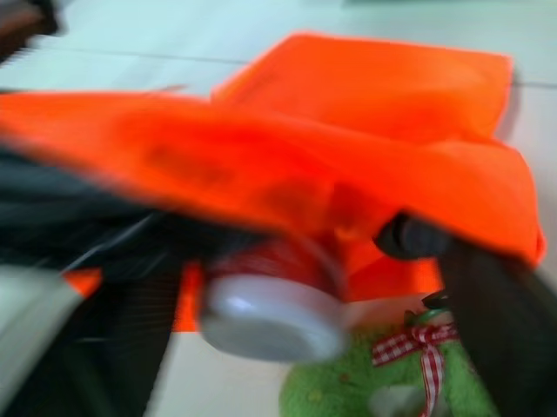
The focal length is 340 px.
What's the distance to the white tube at pixel x=274, y=304 from the camera position? Reply in plain English.
The distance from the camera to the white tube at pixel x=274, y=304 is 7.2 cm.

From where this photo was taken, how far away is the green round tag at pixel x=383, y=381? Reply in plain English.
The distance between the camera and the green round tag at pixel x=383, y=381 comes out to 12.7 cm.

What distance separates pixel x=101, y=293 from the camera? Reply in plain English.
Seen from the camera, pixel x=101, y=293 lies at a depth of 6.4 cm.

